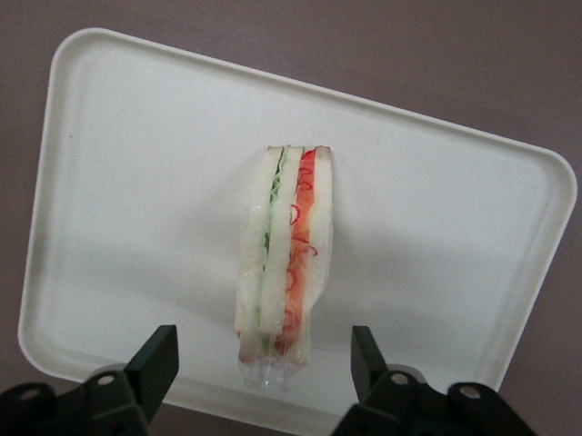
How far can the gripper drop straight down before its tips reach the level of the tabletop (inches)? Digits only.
4.4
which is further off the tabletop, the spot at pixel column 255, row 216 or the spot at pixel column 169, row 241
spot at pixel column 255, row 216
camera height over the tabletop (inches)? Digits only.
10.4
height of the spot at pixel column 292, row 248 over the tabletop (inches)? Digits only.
3.0
